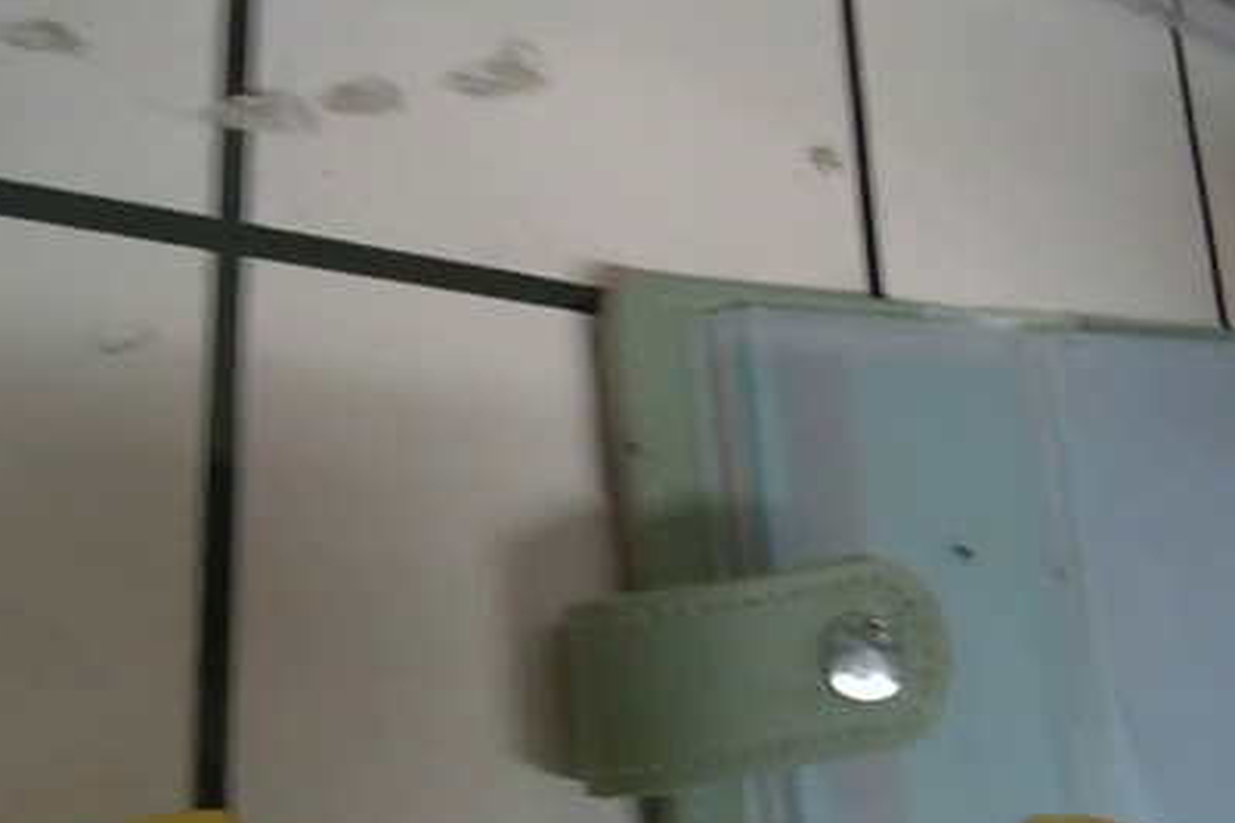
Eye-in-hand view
In reality, the grey-green strap is 0.02 metres wide.
In real life, the grey-green strap is about 0.05 metres long.
Between the grey-green strap and the card holder near (x=973, y=573), the one closer to the camera is the grey-green strap.
